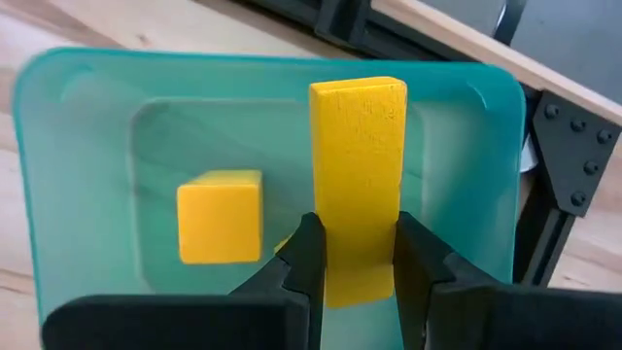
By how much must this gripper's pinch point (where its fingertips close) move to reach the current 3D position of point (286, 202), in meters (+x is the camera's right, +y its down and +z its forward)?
(-0.027, -0.004, 0.073)

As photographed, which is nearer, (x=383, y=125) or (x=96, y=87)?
(x=383, y=125)

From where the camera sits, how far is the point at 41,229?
0.530 feet

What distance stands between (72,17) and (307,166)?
0.461ft

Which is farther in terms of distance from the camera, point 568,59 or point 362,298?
point 568,59

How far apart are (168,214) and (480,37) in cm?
21.4

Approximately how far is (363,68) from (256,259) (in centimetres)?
8.2

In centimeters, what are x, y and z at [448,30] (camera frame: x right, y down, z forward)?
(8.1, -8.9, 18.9)

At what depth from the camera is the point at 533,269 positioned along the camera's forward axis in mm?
195

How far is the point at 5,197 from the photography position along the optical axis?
15.7 centimetres

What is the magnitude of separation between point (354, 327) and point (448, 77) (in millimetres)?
154

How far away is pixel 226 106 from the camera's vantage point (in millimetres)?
172

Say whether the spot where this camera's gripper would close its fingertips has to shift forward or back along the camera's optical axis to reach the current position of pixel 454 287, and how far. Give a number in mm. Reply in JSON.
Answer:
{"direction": "back", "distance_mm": 49}

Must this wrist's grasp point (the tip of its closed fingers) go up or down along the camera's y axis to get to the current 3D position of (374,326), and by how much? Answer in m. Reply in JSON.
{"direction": "down", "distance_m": 0.076}

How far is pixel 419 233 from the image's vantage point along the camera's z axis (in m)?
0.086

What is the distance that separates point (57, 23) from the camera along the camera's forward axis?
0.154 m

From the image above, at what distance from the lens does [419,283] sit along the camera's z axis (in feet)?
0.225

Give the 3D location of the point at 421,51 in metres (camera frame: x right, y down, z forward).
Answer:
(0.058, -0.069, 0.170)

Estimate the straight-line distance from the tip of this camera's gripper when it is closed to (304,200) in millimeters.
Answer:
77

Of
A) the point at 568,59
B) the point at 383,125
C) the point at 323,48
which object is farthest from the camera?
the point at 568,59

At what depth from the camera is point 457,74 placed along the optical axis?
0.419 ft

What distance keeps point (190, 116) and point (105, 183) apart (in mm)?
57

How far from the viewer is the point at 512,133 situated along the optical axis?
0.132m

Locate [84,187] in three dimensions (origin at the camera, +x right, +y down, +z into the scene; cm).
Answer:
(-12.1, 0.5, 16.3)

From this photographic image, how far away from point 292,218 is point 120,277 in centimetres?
9.9

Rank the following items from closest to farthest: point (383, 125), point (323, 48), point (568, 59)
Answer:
point (383, 125)
point (323, 48)
point (568, 59)

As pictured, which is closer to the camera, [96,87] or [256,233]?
[256,233]
